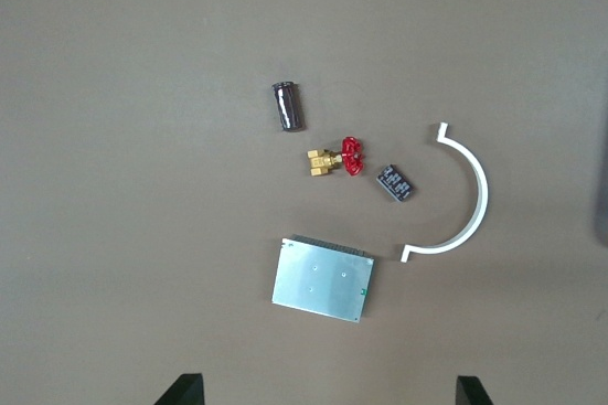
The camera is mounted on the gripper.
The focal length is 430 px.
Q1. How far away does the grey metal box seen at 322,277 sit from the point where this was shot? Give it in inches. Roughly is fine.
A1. about 24 in

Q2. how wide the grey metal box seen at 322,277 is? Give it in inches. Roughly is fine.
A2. about 5 in

